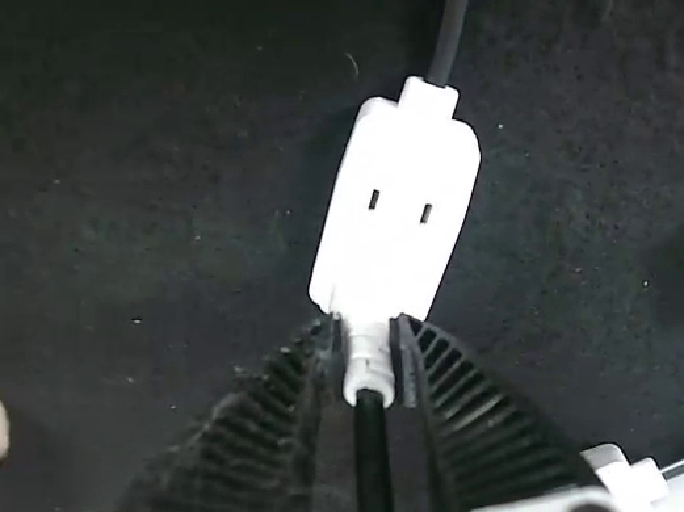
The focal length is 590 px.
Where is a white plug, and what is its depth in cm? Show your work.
Pixel: (410, 163)
Edge pixels: (347, 355), (437, 87)
Span in pixels = √((437 - 347)² + (355 - 87)²) = 283 px
Physical span ≈ 6.0 cm
Depth = focal length · physical span / span in pixels = 590 · 6.0 / 283 = 12.5 cm
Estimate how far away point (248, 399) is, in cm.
10.1
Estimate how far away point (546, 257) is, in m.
0.158
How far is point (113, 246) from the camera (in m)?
0.151
